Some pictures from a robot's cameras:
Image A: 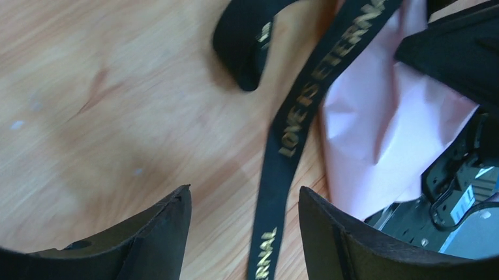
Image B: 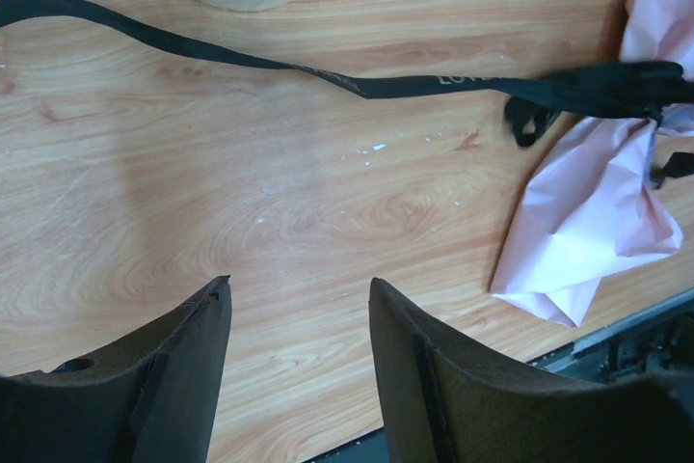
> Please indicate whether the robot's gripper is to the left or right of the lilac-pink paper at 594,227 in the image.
left
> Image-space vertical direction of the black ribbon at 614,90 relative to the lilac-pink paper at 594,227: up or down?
up
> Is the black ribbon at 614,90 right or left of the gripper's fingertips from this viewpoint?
right
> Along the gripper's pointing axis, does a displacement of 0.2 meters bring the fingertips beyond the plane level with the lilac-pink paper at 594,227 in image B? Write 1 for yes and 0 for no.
1
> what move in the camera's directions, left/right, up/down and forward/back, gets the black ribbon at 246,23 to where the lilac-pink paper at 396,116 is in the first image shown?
right 0.085 meters; down 0.047 meters; forward 0.013 meters
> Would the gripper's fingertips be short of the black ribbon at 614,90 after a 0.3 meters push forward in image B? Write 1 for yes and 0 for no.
0
